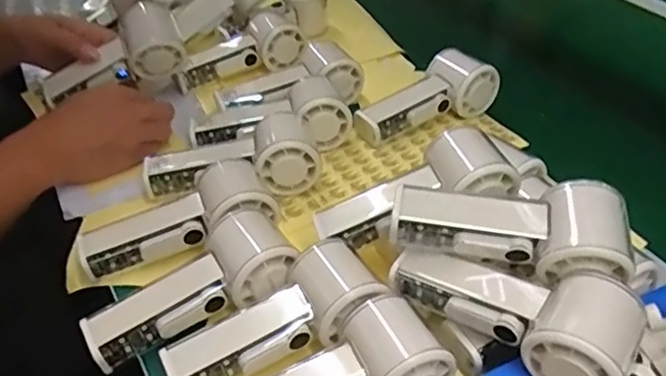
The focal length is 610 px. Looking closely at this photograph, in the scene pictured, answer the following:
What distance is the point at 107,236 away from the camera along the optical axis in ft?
1.57

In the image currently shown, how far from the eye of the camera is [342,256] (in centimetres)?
46.2

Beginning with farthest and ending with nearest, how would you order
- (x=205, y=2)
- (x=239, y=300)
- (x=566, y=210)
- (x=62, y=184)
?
(x=205, y=2)
(x=62, y=184)
(x=239, y=300)
(x=566, y=210)

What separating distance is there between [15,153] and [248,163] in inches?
7.78

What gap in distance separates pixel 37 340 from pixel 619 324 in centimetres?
54.4

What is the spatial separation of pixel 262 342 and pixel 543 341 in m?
0.17

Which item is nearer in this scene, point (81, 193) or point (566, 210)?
point (566, 210)

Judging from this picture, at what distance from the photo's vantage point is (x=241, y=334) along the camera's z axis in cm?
41.0

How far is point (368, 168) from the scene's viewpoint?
0.59m

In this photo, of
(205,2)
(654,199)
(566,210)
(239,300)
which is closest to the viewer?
(566,210)

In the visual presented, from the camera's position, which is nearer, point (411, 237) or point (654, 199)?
point (411, 237)

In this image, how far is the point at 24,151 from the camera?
525 millimetres

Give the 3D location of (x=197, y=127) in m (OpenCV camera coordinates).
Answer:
(-0.129, -0.057, 0.583)

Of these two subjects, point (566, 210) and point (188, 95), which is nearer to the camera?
point (566, 210)

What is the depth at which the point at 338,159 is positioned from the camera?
1.955 feet

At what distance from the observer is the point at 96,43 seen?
66.4 cm

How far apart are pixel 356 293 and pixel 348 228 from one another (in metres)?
0.07

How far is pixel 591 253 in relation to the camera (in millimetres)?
373

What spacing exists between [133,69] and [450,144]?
37.2 cm

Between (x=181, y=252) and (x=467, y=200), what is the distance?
228 mm

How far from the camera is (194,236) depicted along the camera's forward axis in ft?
1.60

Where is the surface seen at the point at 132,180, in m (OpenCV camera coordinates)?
(-0.186, -0.007, 0.570)

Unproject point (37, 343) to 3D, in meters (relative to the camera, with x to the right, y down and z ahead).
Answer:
(-0.302, 0.158, 0.628)
